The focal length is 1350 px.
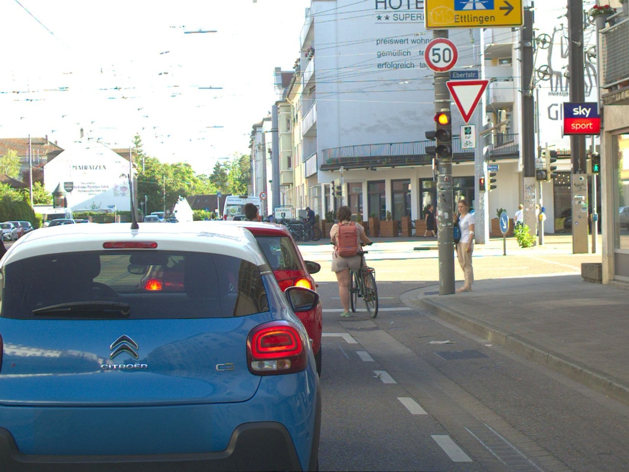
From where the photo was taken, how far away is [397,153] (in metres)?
74.0

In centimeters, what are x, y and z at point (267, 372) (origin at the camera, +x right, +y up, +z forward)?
(-20, -58, 577)

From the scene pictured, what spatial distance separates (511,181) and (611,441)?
194 feet

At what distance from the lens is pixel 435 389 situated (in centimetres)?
1216

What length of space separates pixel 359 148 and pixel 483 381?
61.8m

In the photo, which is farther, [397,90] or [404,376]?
[397,90]

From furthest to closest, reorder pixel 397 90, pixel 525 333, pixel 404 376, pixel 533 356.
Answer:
pixel 397 90
pixel 525 333
pixel 533 356
pixel 404 376

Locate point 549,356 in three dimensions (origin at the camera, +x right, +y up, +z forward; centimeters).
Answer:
(233, -119, 1333)

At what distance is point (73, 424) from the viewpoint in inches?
219

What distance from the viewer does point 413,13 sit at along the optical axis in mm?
73924

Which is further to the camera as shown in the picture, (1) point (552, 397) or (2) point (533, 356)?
(2) point (533, 356)

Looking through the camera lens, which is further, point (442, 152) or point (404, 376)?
point (442, 152)

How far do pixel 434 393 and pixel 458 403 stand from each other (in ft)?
1.89

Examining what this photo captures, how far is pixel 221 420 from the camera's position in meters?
5.56

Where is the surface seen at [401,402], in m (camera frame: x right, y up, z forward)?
(0.71, -1.35, 11.04)

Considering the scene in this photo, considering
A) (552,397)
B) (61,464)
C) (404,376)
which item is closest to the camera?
(61,464)

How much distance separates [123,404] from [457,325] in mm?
13245

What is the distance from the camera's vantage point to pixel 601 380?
1143cm

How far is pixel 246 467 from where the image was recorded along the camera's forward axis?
560 centimetres

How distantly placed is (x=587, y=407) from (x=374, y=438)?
6.67 ft

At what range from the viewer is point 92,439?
5547 mm

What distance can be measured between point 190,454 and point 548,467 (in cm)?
345

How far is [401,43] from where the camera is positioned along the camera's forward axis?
73.9 m
